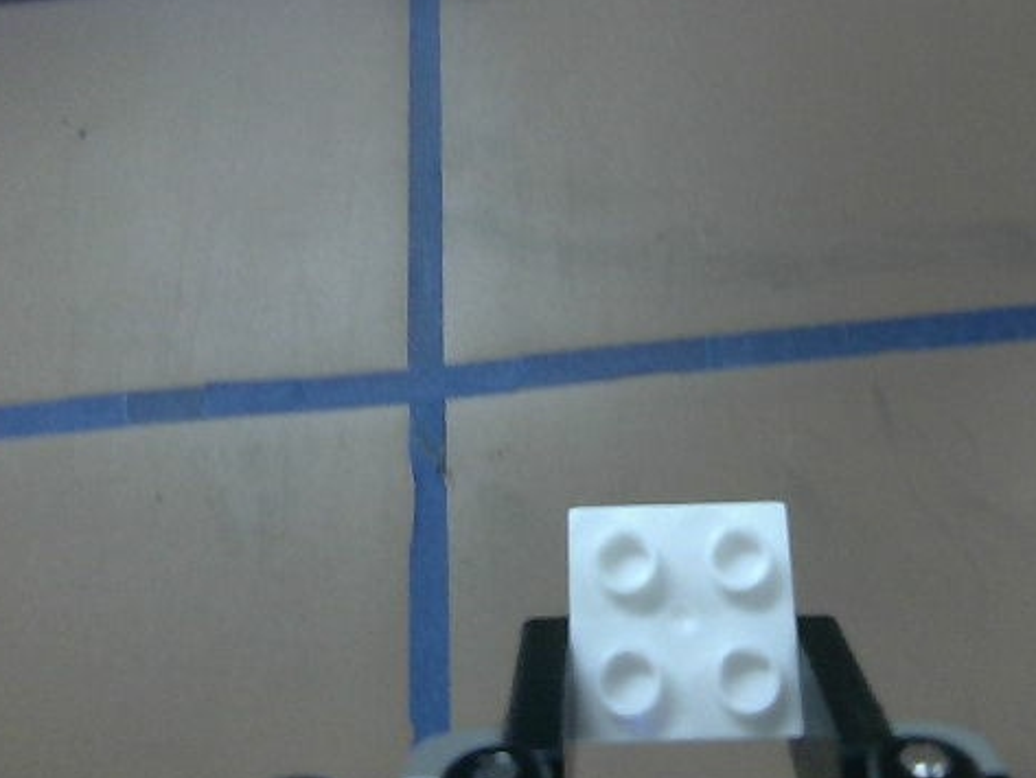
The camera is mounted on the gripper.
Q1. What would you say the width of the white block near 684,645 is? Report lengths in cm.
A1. Best guess: 3.1 cm.

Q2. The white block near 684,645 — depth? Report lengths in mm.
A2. 142 mm, roughly.

